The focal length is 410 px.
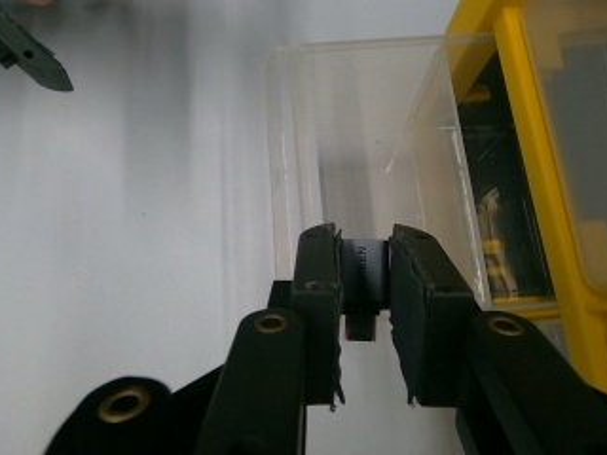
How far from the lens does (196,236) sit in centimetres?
26.4

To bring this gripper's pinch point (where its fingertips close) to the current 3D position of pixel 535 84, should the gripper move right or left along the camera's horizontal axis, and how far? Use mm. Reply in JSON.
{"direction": "right", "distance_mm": 74}

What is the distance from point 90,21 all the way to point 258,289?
0.757ft

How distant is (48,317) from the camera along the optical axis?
0.828 ft

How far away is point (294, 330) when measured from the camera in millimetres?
65

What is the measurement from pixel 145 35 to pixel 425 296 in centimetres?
30.7

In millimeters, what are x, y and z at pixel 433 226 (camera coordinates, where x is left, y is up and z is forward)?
(-83, 1, 259)

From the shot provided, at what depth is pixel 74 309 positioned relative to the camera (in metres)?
0.253

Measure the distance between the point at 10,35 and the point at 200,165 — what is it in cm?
12.8

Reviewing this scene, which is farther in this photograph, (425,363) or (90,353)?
(90,353)

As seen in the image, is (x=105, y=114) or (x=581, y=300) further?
(x=105, y=114)

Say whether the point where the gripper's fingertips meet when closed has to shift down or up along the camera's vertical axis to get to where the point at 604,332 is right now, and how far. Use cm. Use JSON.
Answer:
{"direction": "down", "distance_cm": 2.8}

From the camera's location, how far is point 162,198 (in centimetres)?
27.0

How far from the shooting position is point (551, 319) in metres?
0.145

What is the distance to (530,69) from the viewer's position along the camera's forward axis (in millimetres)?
154

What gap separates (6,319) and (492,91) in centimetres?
31.3

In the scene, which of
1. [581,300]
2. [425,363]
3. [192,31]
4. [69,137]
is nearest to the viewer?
[425,363]

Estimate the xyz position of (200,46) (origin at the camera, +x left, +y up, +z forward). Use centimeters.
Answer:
(7.4, 13.0, 29.8)

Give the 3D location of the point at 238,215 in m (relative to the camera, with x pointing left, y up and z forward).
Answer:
(0.042, 0.008, 0.267)

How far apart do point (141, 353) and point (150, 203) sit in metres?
0.092

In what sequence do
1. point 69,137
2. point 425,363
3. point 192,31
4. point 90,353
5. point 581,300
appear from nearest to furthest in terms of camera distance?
point 425,363 → point 581,300 → point 90,353 → point 69,137 → point 192,31

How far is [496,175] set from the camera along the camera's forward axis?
247mm

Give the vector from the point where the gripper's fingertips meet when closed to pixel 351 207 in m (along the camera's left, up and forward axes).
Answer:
(-0.018, 0.019, 0.154)

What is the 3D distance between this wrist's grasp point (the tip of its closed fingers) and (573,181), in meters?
0.089

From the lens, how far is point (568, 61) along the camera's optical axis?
0.491 feet

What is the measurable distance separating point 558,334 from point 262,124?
21.3 centimetres
